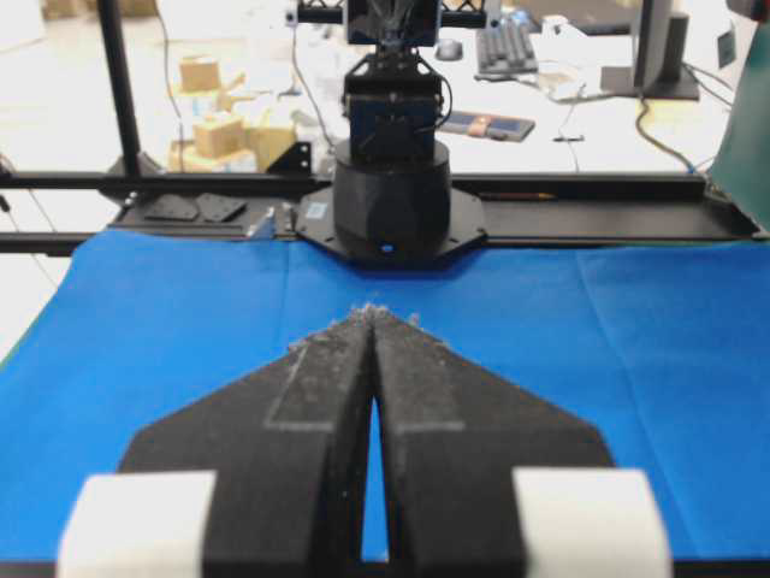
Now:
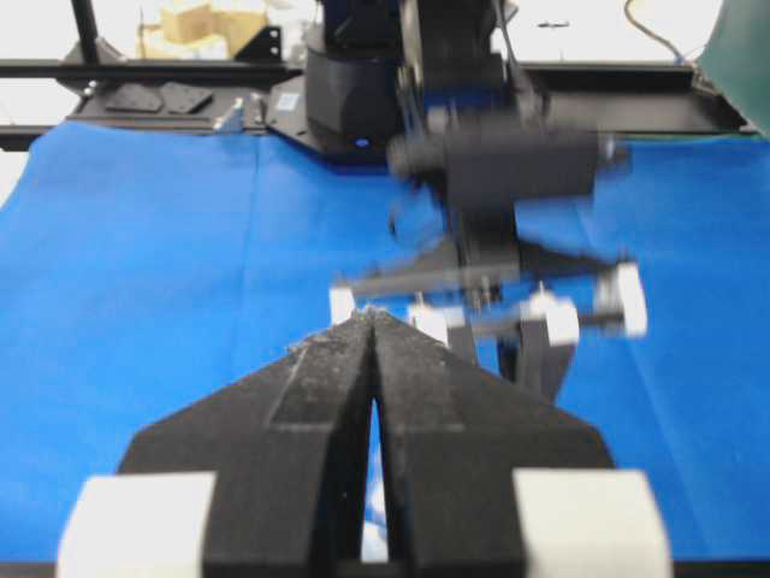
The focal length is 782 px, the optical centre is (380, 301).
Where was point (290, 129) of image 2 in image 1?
[319, 236]
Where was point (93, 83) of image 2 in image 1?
[133, 194]
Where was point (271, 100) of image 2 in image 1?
[301, 209]
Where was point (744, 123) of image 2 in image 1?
[756, 229]
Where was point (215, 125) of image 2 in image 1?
[248, 233]
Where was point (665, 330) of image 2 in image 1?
[685, 429]
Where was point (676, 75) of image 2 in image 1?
[689, 185]
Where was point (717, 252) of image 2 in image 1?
[734, 353]
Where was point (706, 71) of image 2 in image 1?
[717, 181]
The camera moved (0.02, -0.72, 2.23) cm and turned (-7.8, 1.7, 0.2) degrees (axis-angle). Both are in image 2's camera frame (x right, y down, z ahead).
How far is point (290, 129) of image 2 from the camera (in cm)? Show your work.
Same point in image 1: (319, 236)
Lens distortion: small
With the camera's turn undone = (319, 236) rotated by (7.8, -1.7, -0.2) degrees = (294, 127)
Parallax in x = 294 - 290 = 4 px, too small to triangulate
Depth by eye ≈ 80.7 cm
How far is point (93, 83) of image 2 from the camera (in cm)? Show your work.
Same point in image 1: (133, 194)
Lens distortion: small
With the camera's turn undone = (133, 194) rotated by (7.8, -1.7, -0.2) degrees = (99, 82)
Parallax in x = 99 - 93 = 6 px, too small to triangulate
Depth by eye ≈ 99.9 cm
